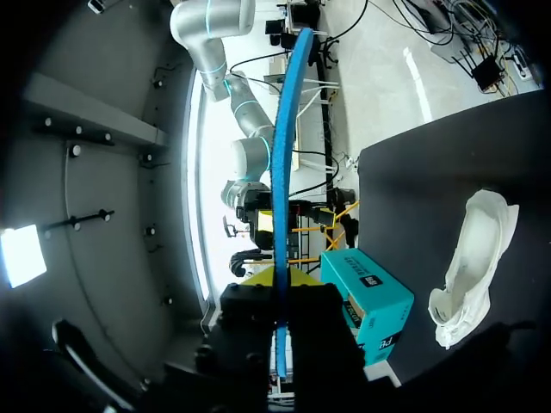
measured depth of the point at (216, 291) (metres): 3.3
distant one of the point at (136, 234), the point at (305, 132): point at (305, 132)
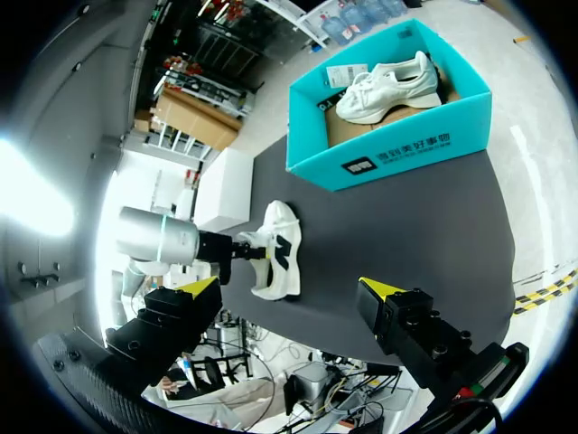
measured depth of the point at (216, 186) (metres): 0.7
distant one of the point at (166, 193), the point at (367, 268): point at (166, 193)
